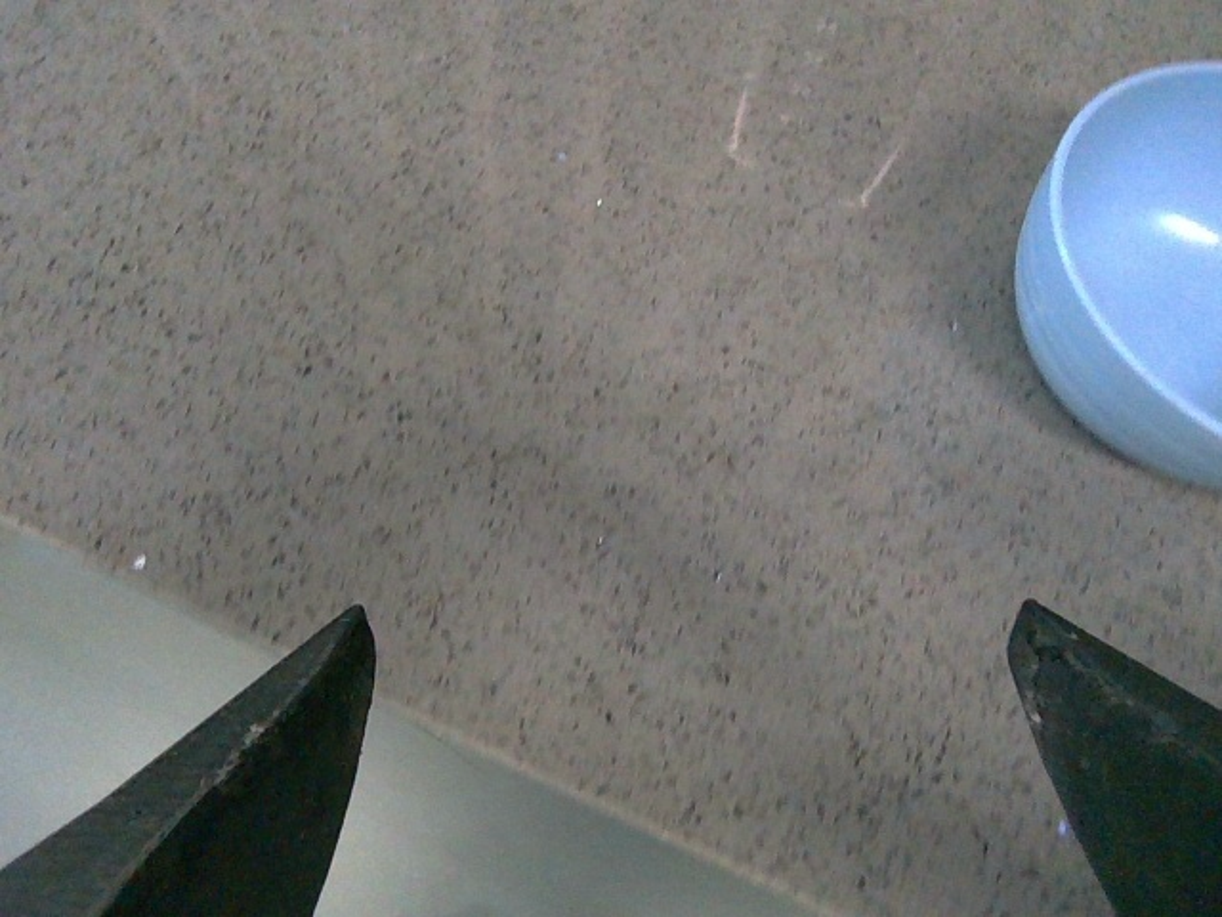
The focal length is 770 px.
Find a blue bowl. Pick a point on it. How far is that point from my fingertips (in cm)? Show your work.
Where the fingertips would meet: at (677, 630), depth ≈ 10.2 cm
Blue bowl: at (1137, 268), depth ≈ 26.4 cm
Ahead = object depth - fingertip depth = 26.4 - 10.2 = 16.2 cm
Right of the fingertips ≈ 17.5 cm
Down from the fingertips ≈ -9.2 cm
Straight-line distance = sqrt(ahead^2 + right^2 + down^2) = sqrt(16.2^2 + 17.5^2 + (-9.2)^2) = 25.6 cm
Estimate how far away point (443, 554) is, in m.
0.212
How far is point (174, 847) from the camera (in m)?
0.061
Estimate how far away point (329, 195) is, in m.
0.252
